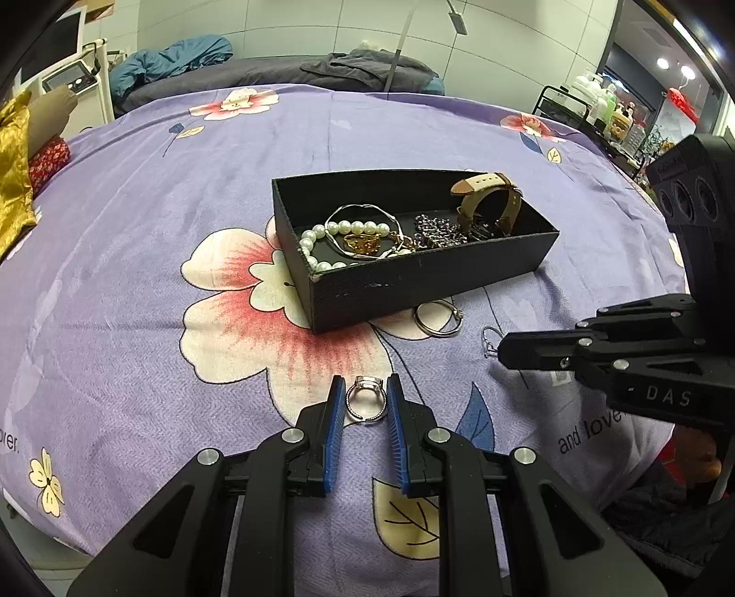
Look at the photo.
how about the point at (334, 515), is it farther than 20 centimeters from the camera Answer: no
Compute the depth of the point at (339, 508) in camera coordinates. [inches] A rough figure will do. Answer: That's 4 inches.
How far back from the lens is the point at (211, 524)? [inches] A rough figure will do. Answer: 2 inches or so.
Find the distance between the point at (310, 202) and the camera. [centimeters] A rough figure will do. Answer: Around 18 centimeters.
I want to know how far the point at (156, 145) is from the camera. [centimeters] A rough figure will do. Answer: 26 centimeters, roughly.
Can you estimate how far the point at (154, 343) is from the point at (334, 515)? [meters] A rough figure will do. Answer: roughly 0.13 meters
